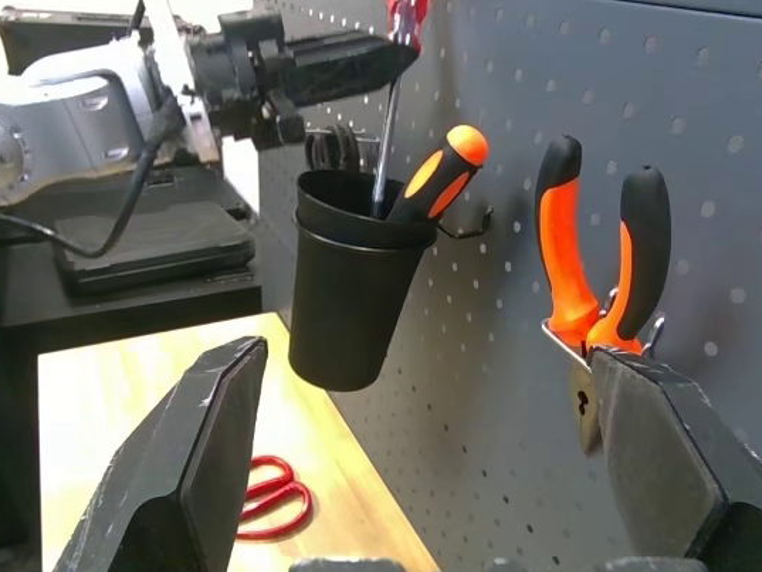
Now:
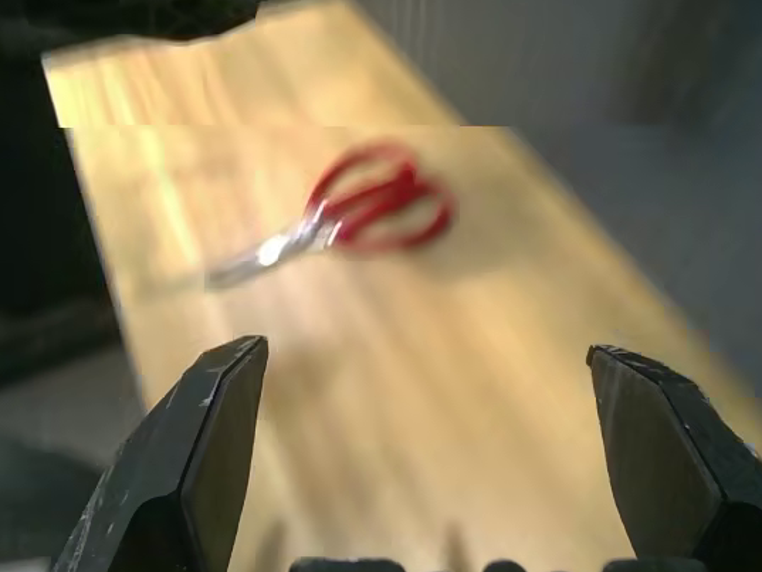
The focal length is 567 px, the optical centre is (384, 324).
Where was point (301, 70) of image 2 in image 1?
hidden
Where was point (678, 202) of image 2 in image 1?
[458, 521]
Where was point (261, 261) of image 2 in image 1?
hidden
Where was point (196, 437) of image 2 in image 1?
on the gripper
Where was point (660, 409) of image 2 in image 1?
on the gripper
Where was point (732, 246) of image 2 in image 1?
[485, 556]
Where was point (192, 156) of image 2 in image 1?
hidden
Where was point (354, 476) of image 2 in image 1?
out of view
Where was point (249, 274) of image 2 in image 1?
hidden
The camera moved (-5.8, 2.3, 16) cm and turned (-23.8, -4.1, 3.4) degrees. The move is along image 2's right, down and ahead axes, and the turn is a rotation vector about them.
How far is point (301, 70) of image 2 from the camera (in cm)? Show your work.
In image 1: hidden, so can't triangulate
Depth by eye ≈ 46.8 cm
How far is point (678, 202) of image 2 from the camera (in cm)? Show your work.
In image 1: (458, 521)
Lens distortion: small
With the camera's turn undone = (458, 521) rotated by (23.8, 4.1, -3.4) degrees = (500, 273)
Disparity in x = 500 - 678 = -178 px
Pixels from centre = 500 - 384 = 116 px
Depth = (focal length · move right - pixels from centre · move ahead) / disparity = (567 · (-5.8) - 116 · 16) / (-178) = (-3288.6 - 1856) / (-178) = -5144.6 / (-178) = 28.9 cm
